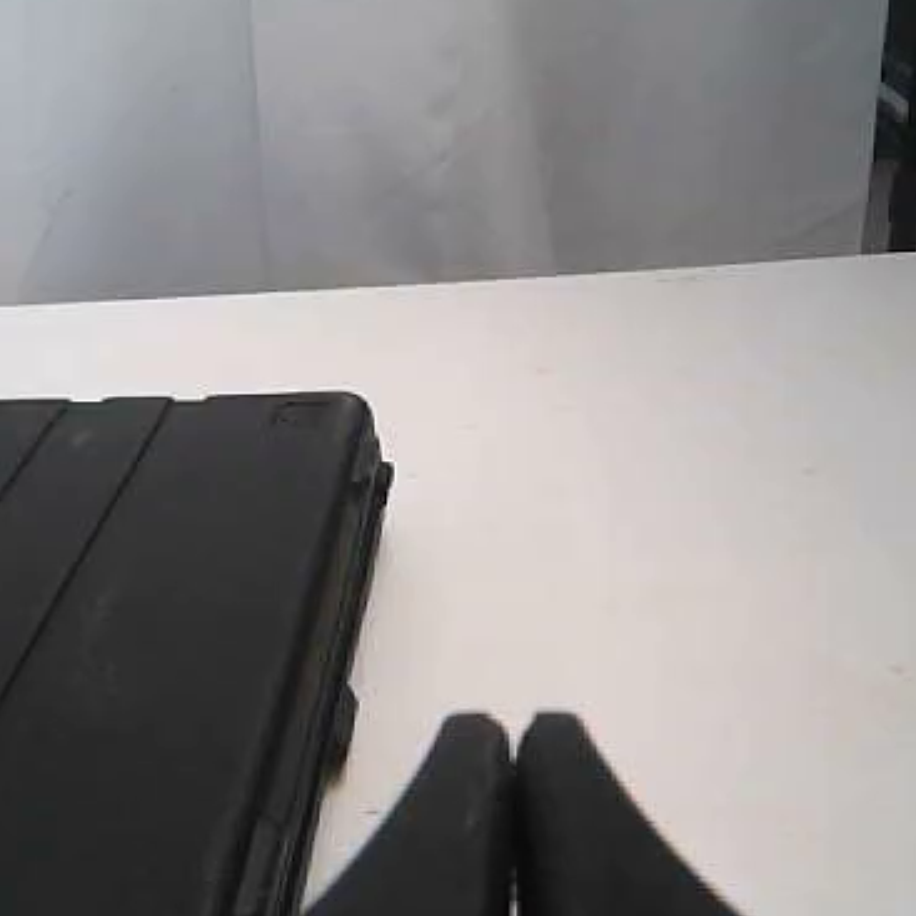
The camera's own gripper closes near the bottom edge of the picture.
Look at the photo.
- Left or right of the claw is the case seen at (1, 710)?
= left
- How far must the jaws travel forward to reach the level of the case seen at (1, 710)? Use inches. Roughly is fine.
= 7
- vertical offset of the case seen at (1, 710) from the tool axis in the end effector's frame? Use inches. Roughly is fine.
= 3 down
